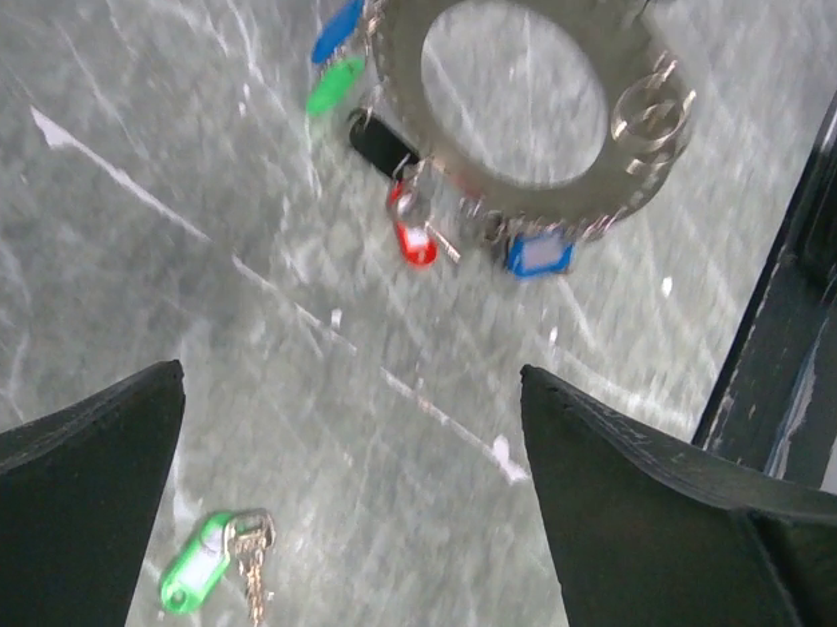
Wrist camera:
Operator: With 24 centimetres more along my pointing direction, would I still be short of the blue tag at pixel (539, 256)? Reply YES or NO.
Robot: NO
Operator: How far to the left or right of where the gripper is pointing is the green-tagged key at pixel (193, 576)? Use centimetres. Tell me briefly.
Robot: Approximately 7.9 centimetres left.
Operator: How far is the blue tag at pixel (539, 256) laterally from where the fingertips are? Use centimetres. Tell me briefly.
Robot: 10.2 centimetres right, roughly.
